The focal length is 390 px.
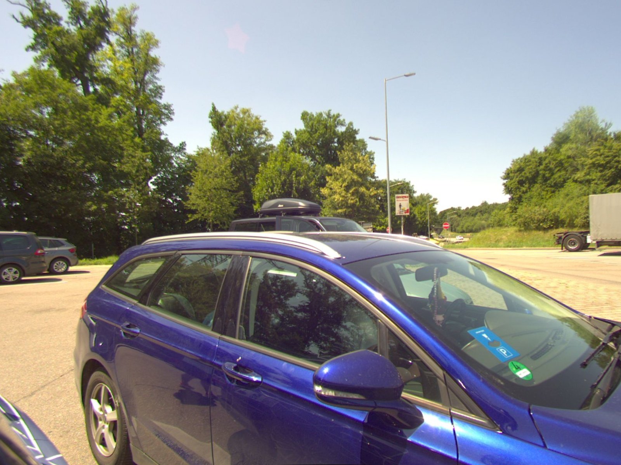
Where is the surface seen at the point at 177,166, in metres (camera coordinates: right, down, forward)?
(-13.37, -6.50, 40.01)

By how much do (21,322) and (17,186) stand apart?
23084 mm

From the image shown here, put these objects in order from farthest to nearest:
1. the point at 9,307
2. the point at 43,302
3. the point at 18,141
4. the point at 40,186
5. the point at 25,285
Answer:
the point at 18,141
the point at 40,186
the point at 25,285
the point at 43,302
the point at 9,307

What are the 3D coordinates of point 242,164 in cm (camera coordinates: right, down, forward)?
(-777, -767, 4535)

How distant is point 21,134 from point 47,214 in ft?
22.4

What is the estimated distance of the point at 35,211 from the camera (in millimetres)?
24272

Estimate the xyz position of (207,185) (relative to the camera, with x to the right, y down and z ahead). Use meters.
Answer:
(-8.13, -3.69, 31.27)

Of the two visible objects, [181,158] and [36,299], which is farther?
[181,158]

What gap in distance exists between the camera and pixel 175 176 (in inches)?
1561

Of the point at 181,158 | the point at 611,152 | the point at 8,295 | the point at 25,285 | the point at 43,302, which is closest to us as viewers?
the point at 43,302

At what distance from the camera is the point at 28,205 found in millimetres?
25465

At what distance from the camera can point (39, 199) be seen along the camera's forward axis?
24.6 meters

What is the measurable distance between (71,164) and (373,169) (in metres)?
19.1

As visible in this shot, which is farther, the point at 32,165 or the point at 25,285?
the point at 32,165

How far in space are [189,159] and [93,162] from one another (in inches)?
894

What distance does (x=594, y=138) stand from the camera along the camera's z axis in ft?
134

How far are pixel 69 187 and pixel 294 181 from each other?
56.2 feet

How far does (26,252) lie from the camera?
13466mm

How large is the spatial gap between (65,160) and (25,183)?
3.07m

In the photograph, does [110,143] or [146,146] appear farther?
[146,146]

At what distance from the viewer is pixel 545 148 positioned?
4785 cm

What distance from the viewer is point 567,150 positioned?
45779 millimetres

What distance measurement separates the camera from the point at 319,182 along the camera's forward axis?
68845 millimetres
